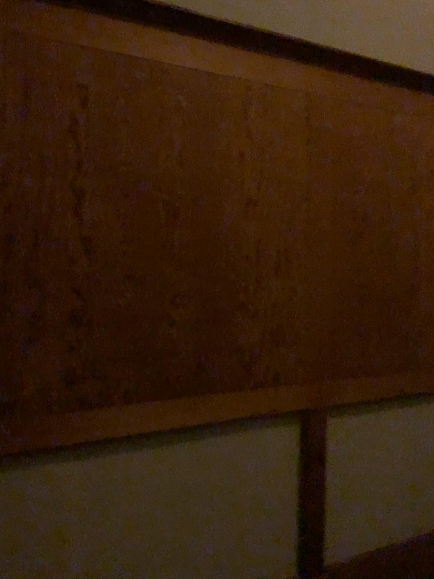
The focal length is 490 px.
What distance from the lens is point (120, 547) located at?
161 cm

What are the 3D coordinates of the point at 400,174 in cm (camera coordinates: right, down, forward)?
(81, -48, 213)

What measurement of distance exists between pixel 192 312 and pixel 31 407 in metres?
0.59

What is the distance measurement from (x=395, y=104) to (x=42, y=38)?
1450mm

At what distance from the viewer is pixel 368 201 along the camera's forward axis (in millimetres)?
2045

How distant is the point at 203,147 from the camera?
1.67m

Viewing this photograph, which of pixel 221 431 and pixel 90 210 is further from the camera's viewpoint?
pixel 221 431

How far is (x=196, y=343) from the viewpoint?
5.55 ft

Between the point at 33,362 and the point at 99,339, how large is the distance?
0.66 feet

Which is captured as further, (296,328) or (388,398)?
(388,398)

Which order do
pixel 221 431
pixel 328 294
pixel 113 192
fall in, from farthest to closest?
pixel 328 294 → pixel 221 431 → pixel 113 192

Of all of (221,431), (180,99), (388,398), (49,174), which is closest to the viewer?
(49,174)

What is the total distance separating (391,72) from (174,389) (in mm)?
1575

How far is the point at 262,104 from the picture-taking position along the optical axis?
1.78 meters

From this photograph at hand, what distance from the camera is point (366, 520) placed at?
214cm

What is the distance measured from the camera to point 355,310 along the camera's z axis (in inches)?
79.7

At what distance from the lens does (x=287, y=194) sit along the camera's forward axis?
1.85m

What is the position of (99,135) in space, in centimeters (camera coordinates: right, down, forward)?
(-36, -45, 149)

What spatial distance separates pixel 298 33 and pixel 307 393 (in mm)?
1409

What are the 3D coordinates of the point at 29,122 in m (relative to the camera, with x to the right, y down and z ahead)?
(-0.54, -0.46, 1.40)

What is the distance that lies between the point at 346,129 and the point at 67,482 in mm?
1659

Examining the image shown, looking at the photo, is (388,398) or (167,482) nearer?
(167,482)

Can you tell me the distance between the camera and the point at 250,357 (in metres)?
1.80
